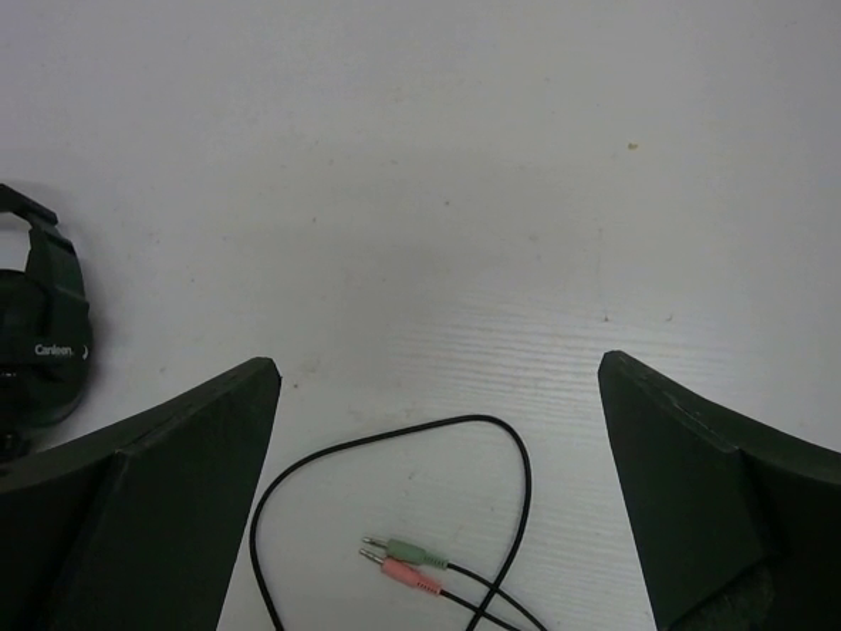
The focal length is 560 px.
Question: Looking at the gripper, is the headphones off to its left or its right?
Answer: left

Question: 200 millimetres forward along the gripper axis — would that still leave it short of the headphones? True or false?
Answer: false

